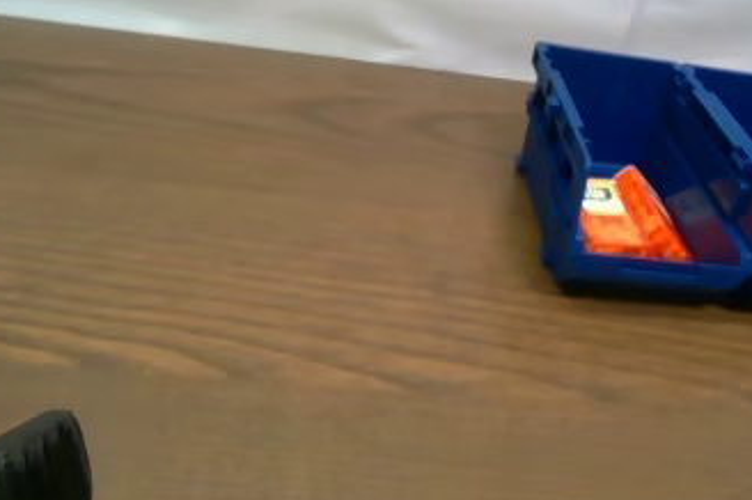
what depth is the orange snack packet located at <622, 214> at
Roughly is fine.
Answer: 17 inches
